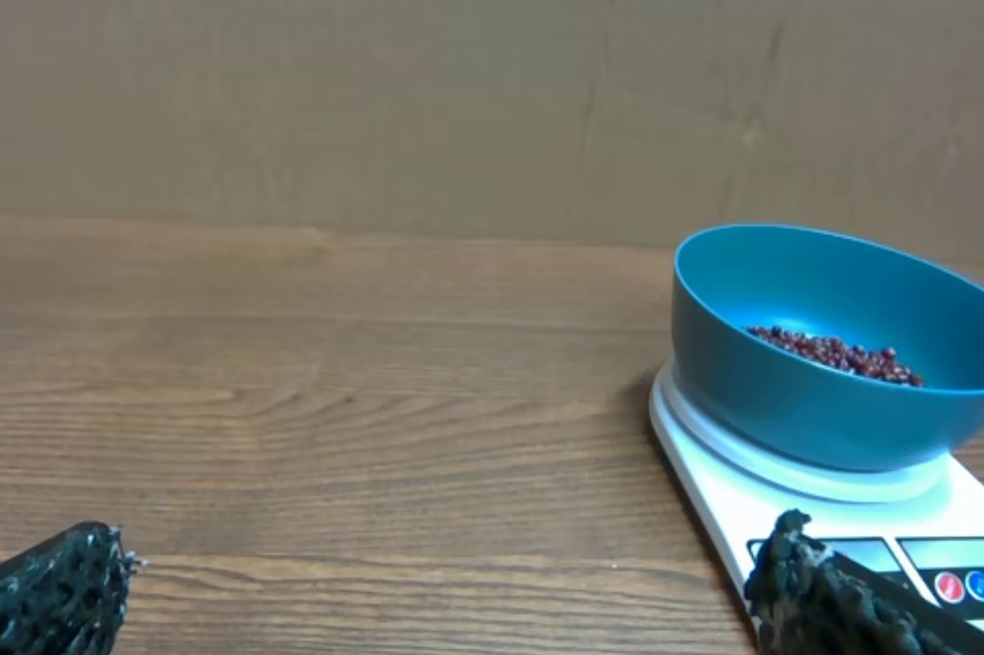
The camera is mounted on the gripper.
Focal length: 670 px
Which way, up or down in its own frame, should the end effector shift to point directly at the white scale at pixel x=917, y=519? Down
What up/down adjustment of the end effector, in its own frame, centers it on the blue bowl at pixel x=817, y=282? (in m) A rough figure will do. Down: 0.08 m
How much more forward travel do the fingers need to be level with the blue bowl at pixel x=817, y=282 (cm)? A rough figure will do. Roughly 31 cm
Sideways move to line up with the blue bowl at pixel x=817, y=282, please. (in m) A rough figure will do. Right: 0.23 m
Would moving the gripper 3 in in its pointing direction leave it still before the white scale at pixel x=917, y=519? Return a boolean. True
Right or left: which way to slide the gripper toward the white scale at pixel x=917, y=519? Right
